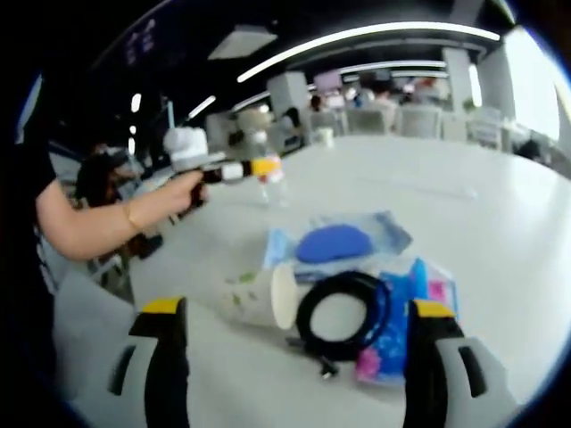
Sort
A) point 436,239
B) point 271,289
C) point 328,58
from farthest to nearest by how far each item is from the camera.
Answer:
point 328,58, point 436,239, point 271,289

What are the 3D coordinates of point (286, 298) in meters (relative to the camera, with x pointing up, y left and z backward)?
(-0.091, 0.007, -0.201)

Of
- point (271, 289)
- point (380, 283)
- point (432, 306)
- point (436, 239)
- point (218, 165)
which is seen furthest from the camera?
point (218, 165)

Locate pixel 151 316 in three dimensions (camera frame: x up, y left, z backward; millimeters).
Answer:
(-52, 74, -69)

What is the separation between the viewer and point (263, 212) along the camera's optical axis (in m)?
0.44

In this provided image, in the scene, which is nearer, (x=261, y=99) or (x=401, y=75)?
(x=401, y=75)

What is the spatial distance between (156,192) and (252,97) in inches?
230.80

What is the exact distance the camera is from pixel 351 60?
3.78 meters

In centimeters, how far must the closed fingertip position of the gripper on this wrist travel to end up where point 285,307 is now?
7.9

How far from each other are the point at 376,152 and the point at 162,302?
750mm

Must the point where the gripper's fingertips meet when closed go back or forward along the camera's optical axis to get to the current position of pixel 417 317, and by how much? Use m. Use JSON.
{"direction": "back", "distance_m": 0.057}

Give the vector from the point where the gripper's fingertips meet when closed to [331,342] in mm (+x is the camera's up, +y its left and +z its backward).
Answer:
(-63, -25, -22)

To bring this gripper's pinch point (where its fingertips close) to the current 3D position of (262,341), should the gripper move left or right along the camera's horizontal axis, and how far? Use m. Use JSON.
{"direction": "left", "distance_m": 0.046}

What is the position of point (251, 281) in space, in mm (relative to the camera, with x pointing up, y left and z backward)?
(-64, 42, -180)

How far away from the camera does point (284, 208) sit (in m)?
0.43

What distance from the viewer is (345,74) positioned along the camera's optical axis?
4.11m

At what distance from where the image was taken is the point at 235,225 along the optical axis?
424mm

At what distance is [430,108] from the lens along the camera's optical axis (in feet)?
3.42

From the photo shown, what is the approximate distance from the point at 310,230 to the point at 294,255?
5.9cm

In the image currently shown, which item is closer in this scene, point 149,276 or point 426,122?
point 149,276

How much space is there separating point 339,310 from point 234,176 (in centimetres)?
25.8

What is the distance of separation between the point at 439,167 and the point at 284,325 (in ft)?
1.89

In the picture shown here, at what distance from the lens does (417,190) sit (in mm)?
359

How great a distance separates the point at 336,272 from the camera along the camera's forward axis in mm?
233

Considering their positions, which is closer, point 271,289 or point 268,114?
point 271,289

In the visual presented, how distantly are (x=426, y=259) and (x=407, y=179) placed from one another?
0.896ft

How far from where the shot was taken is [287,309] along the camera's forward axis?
0.20 metres
